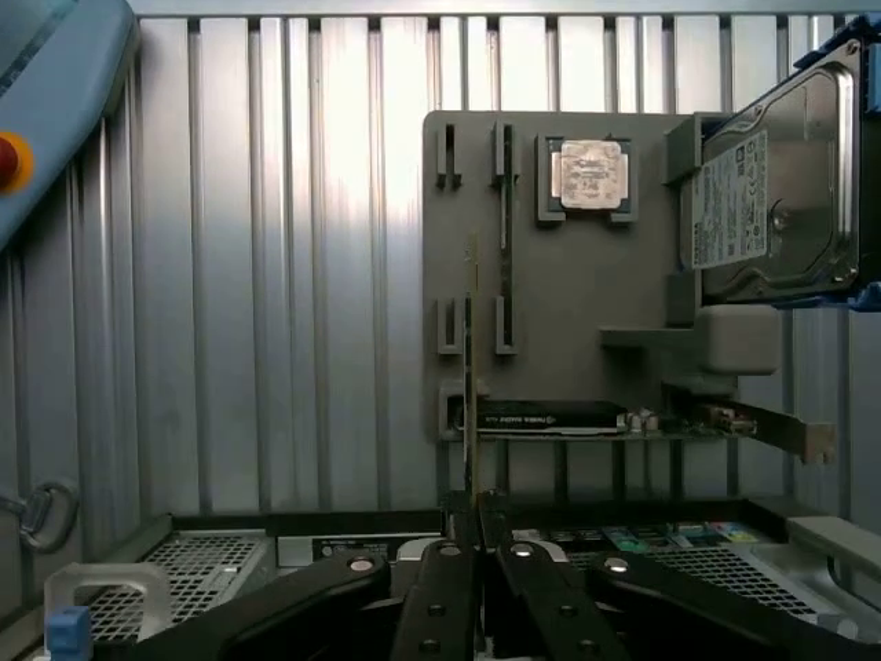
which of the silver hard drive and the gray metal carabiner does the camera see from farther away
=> The gray metal carabiner
